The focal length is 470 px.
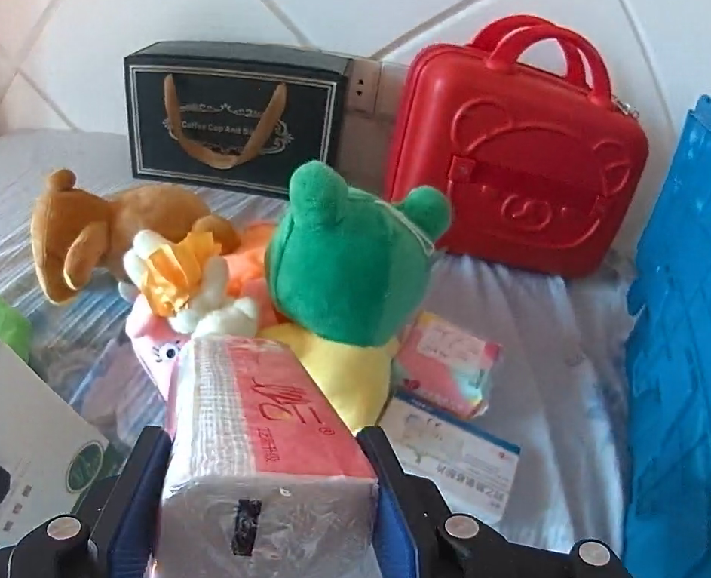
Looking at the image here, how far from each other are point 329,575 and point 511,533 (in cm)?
27.4

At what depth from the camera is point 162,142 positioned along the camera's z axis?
1.750 feet

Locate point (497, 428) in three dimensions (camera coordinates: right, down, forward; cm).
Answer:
(12.3, 11.4, 37.0)

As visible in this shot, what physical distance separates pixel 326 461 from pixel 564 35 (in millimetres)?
479

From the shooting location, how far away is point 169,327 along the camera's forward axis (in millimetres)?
312

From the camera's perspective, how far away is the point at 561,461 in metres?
0.36

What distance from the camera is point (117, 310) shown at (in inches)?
15.49

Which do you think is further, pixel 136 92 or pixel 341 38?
pixel 341 38

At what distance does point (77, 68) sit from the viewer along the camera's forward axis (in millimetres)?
600

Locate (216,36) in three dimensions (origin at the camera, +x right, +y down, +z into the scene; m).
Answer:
(-0.178, -0.359, 0.566)

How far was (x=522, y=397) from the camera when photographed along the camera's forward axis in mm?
401

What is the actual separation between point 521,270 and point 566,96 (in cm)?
21.9

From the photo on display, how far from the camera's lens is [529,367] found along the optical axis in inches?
16.98

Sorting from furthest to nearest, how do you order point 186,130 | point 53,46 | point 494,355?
point 53,46, point 186,130, point 494,355

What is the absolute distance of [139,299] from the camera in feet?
1.09

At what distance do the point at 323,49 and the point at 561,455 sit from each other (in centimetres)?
54.9

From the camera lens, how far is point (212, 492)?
7.9 centimetres

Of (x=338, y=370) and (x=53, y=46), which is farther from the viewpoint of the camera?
(x=53, y=46)

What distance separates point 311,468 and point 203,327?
21.6 centimetres

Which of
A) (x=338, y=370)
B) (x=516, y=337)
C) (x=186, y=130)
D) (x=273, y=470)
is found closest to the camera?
(x=273, y=470)

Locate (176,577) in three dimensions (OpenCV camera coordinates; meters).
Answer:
(-0.035, 0.061, 0.079)

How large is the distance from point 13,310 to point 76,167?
0.34 meters

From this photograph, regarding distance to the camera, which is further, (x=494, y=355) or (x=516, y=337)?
(x=516, y=337)
